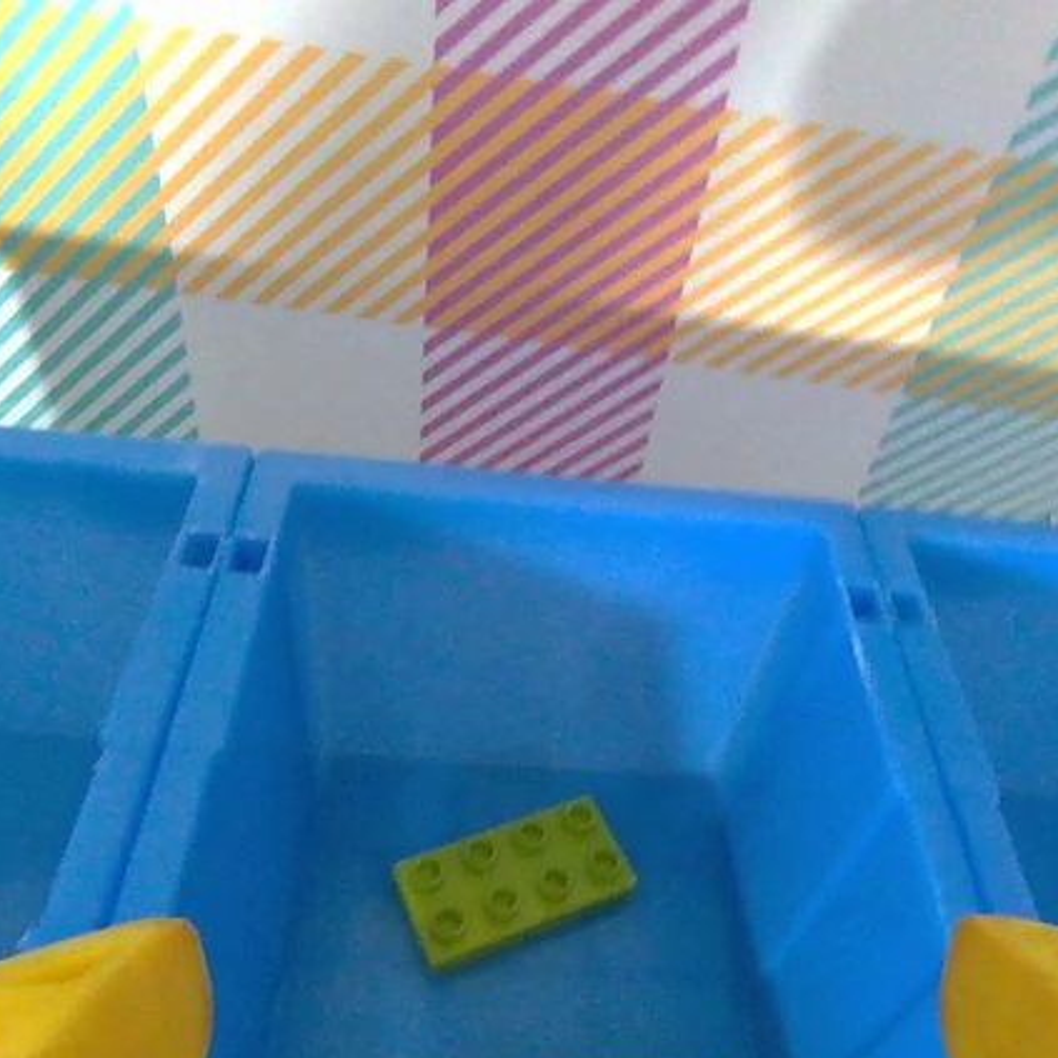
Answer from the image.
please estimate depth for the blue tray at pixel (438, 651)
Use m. 0.276 m
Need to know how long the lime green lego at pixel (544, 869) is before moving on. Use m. 0.063 m
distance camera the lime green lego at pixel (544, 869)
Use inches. 11.0 in
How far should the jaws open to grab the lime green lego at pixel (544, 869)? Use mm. 32 mm
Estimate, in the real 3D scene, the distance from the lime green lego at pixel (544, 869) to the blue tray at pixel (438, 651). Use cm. 6.9 cm
